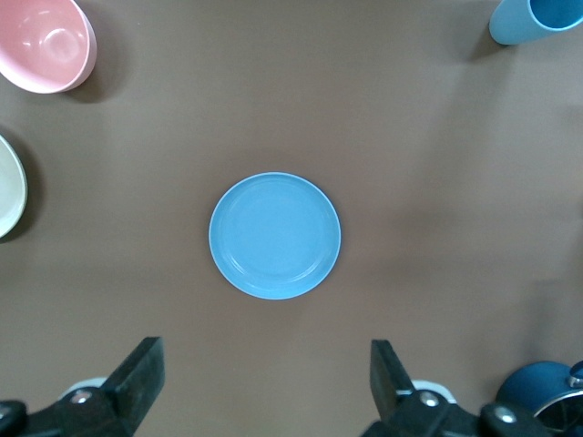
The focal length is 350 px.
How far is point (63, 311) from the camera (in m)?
0.59
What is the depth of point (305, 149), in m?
0.53
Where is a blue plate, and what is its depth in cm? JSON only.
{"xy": [274, 232], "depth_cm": 54.8}
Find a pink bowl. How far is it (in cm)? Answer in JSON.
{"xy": [47, 36], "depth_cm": 48.8}
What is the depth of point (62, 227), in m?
0.56
